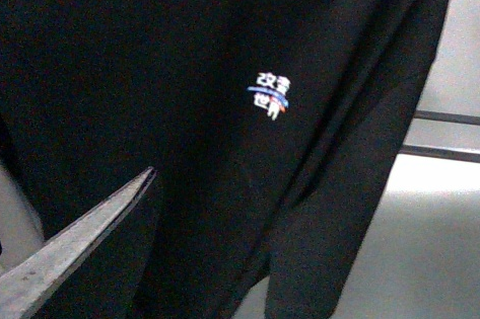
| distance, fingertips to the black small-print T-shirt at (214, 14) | 0.187 m |
